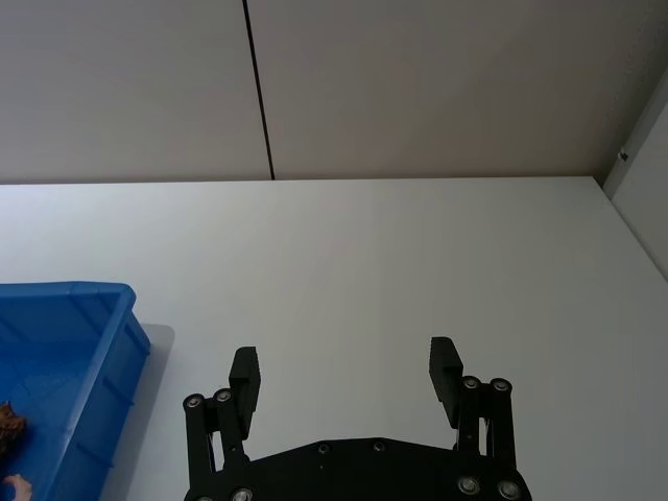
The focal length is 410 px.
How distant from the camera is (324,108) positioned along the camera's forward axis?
48.5 centimetres

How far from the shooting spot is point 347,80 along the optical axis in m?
0.46

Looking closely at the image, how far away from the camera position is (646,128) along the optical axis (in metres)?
0.44

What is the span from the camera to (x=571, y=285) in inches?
16.31

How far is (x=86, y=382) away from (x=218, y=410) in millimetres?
193

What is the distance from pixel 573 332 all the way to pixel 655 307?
0.09 m

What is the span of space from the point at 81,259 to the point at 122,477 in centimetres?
25.7

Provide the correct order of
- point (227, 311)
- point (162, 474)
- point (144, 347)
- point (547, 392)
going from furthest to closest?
1. point (227, 311)
2. point (144, 347)
3. point (547, 392)
4. point (162, 474)

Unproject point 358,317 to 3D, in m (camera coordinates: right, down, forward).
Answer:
(0.025, 0.064, 0.394)

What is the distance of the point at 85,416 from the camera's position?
0.27 meters

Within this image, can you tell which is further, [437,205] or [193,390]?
[437,205]

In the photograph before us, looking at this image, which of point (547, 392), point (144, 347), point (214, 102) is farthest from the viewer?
point (214, 102)

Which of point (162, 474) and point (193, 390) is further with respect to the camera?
point (193, 390)

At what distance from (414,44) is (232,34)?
0.19 metres

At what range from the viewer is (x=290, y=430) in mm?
324

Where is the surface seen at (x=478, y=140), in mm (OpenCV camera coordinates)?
(182, -138, 508)

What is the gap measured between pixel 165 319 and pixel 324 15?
34.2 centimetres

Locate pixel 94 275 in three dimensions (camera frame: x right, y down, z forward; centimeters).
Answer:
(-25.8, 2.6, 44.2)

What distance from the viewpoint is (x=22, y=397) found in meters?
0.34

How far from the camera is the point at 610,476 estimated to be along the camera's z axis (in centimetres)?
29.3

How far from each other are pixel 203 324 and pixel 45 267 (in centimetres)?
20.9

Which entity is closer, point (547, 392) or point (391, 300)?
point (547, 392)

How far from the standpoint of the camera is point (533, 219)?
19.02 inches
